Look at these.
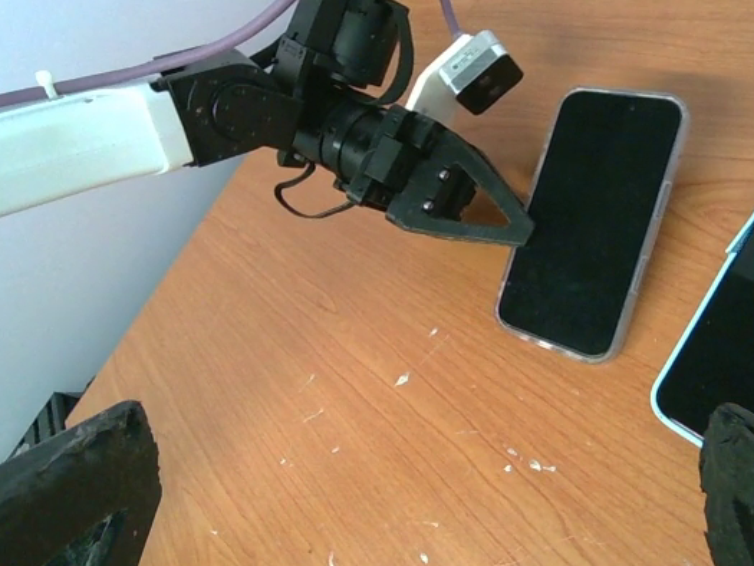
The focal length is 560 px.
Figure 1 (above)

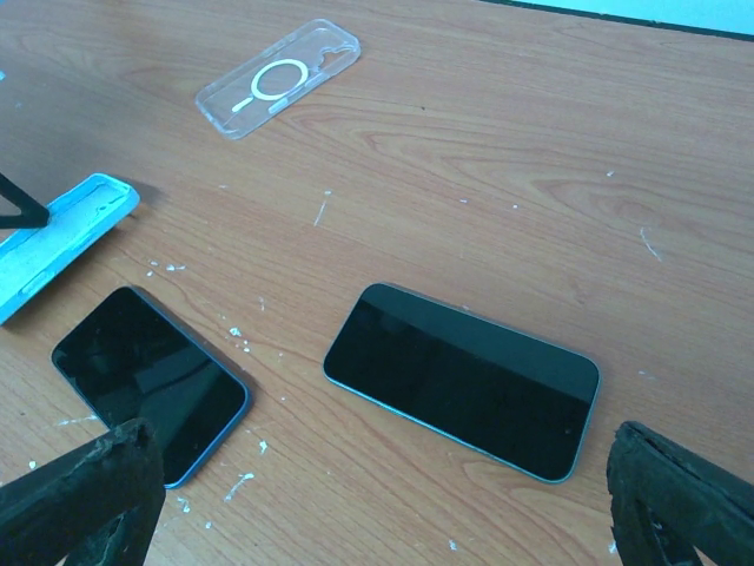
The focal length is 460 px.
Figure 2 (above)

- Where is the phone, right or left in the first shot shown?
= right
